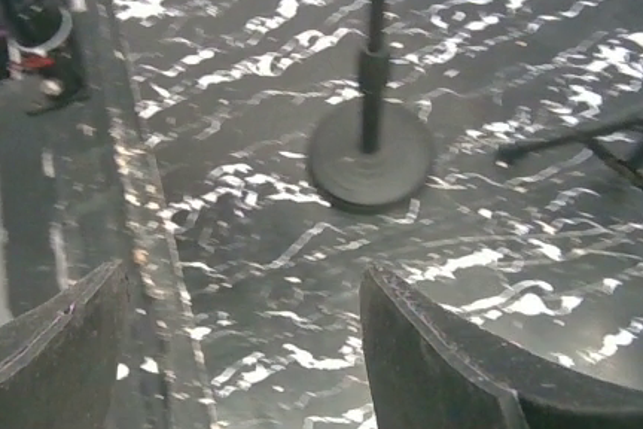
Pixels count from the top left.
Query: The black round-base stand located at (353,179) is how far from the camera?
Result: 49.2 centimetres
